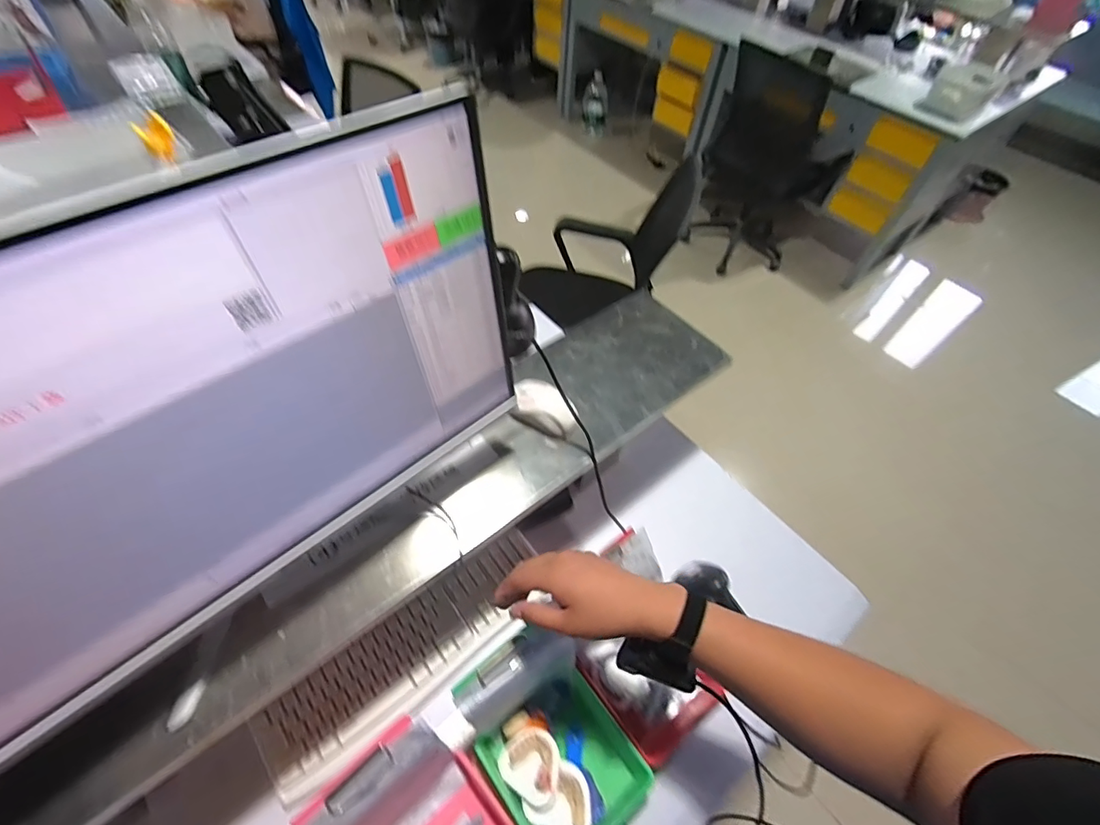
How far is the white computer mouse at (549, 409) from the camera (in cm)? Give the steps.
Opposite edges: (515, 395), (577, 423)
Actual span ≈ 9.2 cm
Apparent span = √((577 - 515)² + (423 - 395)²) = 68 px
Focal length ≈ 480 px
Depth = focal length × actual span / apparent span = 480 × 9.2 / 68 = 64.9 cm
